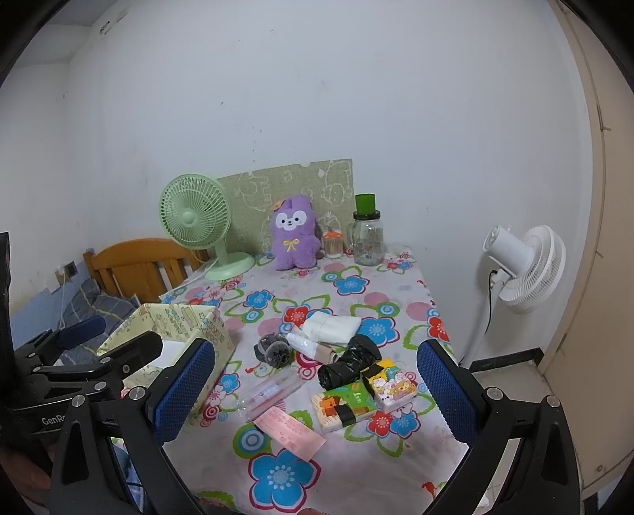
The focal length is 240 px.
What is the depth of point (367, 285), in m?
0.563
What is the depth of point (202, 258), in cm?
84.7
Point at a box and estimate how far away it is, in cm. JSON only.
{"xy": [342, 406], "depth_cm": 26.5}
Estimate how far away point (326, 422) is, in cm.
24.9
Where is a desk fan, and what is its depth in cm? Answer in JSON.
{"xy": [194, 203], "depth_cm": 55.0}
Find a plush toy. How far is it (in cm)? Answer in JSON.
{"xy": [293, 220], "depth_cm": 68.2}
